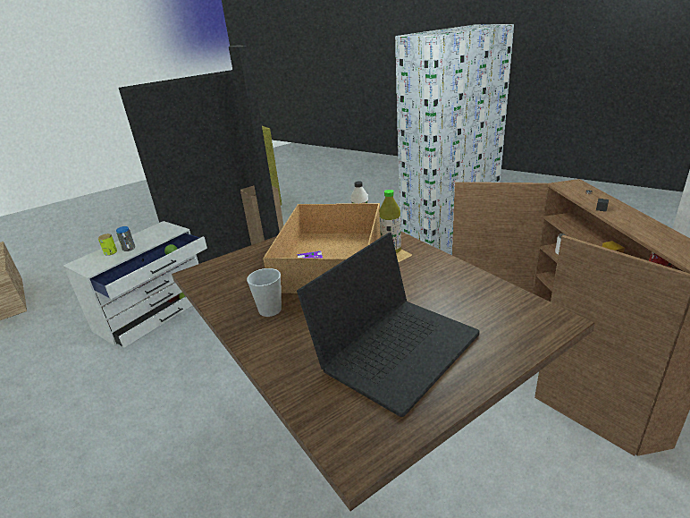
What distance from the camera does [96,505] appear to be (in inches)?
71.93

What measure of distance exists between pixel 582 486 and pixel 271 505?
1.18 m

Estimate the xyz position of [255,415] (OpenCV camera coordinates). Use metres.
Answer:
(-0.423, 0.736, 2.162)

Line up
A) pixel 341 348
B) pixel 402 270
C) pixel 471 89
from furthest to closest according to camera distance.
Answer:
pixel 471 89, pixel 402 270, pixel 341 348

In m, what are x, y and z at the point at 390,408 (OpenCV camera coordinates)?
(0.093, 0.309, 0.950)

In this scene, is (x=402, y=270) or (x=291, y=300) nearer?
(x=291, y=300)

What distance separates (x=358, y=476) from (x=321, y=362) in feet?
0.94

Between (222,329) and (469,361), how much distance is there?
649mm

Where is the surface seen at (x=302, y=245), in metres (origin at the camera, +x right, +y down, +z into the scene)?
(-0.152, -0.048, 1.642)

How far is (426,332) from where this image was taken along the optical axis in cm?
115.0

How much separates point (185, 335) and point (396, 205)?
5.914 feet

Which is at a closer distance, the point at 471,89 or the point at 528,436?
the point at 528,436

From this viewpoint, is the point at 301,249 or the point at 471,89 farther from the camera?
the point at 471,89

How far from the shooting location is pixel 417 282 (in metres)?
1.38

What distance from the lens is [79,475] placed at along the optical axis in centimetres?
195.4

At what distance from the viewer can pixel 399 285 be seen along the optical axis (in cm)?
124.9

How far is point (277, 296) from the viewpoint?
4.151 feet

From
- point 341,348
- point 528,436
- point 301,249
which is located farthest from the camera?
point 528,436

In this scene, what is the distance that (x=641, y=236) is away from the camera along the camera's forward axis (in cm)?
165.8

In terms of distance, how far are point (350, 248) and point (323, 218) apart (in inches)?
6.76

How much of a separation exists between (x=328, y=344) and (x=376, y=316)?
0.18 metres

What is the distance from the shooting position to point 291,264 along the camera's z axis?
1.33 meters

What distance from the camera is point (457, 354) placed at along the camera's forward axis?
1.07 m
